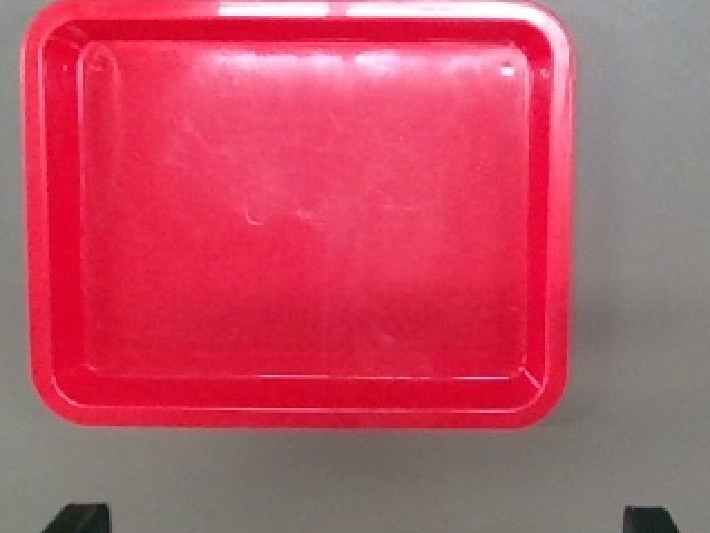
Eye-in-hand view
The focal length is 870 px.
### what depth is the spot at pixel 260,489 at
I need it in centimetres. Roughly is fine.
59 centimetres

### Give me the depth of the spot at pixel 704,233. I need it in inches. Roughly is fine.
21 inches

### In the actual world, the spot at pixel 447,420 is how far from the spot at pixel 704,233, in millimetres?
204 millimetres

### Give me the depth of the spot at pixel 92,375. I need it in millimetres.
581 millimetres

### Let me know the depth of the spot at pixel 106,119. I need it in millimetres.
557 millimetres

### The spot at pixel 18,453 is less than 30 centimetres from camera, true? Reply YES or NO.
NO

